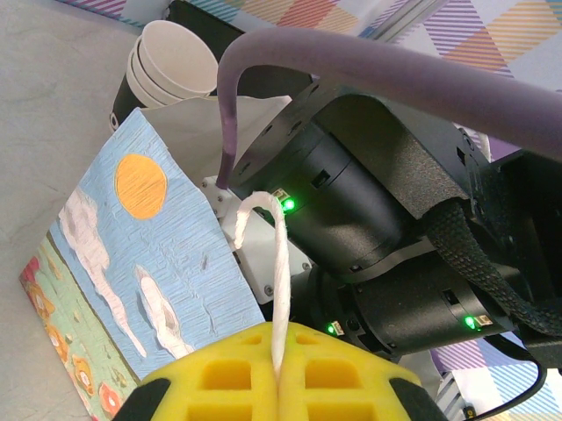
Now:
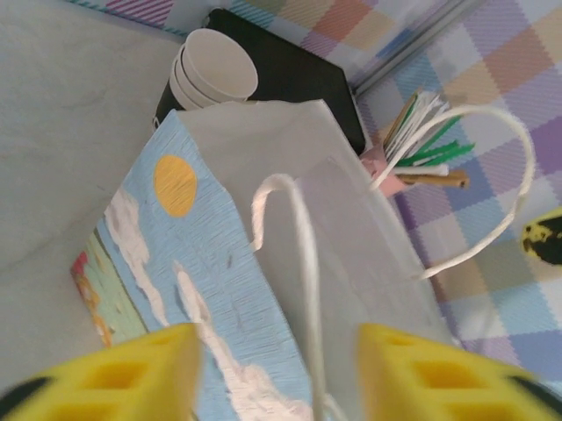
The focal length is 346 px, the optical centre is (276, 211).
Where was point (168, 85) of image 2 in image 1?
[125, 79]
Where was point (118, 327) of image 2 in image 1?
[76, 337]
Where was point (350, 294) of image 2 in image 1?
hidden
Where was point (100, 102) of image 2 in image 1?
[51, 96]
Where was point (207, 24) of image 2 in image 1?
[167, 16]
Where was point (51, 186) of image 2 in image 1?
out of view
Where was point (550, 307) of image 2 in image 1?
hidden
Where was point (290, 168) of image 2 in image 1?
hidden
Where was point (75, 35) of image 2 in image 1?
[19, 23]
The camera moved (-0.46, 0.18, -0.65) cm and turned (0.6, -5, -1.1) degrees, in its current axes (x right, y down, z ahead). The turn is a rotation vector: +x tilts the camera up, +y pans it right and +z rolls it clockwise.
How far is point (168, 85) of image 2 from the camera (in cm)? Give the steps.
In image 1: (125, 79)
Lens distortion: small
Corrected for the turn = (125, 79) rotated by (-0.6, 5, 1.1) degrees = (163, 85)
Shift in x = 163 - 168 = -5 px, too small to triangulate
Depth ≈ 39.3 cm
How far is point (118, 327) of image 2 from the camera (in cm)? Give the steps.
In image 1: (76, 337)
Lens distortion: small
Corrected for the turn = (76, 337) rotated by (-0.6, 5, 1.1) degrees = (112, 332)
Shift in x = 112 - 118 = -6 px, too small to triangulate
Depth ≈ 29.0 cm
